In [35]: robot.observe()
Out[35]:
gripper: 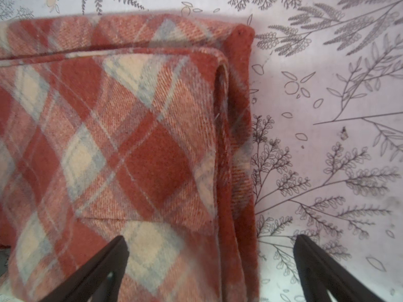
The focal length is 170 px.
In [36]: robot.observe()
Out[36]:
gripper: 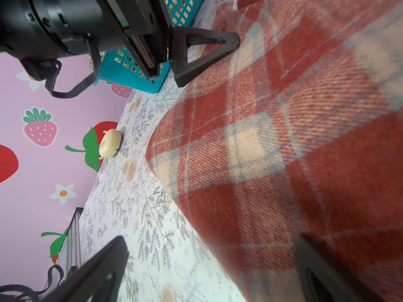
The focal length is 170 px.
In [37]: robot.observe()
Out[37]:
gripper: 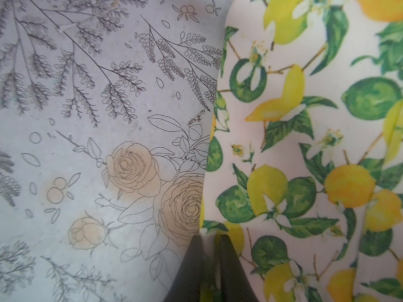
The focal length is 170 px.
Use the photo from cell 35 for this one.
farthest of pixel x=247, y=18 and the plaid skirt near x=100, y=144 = The plaid skirt near x=100, y=144
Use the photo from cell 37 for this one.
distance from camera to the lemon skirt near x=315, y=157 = 3.9 inches
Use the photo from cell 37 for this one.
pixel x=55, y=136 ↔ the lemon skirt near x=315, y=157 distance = 5.9 inches
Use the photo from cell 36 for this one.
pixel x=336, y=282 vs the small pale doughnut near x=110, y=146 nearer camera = Pixel x=336, y=282
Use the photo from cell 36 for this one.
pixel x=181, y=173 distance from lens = 6.1 inches
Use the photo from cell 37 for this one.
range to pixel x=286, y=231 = 3.8 inches
